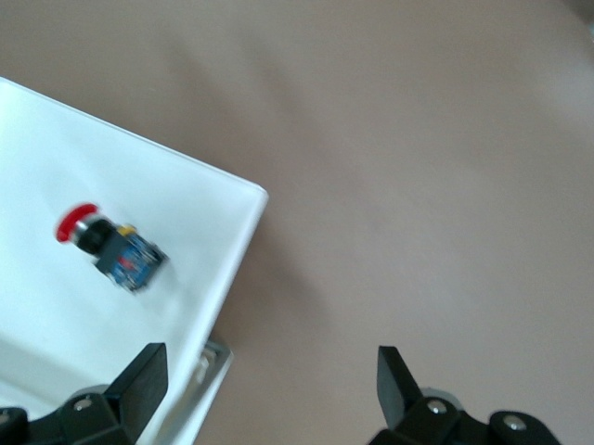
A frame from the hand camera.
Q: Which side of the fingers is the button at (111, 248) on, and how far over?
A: Should be 13.2cm left.
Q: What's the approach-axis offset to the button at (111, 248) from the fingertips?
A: 11.6cm more.
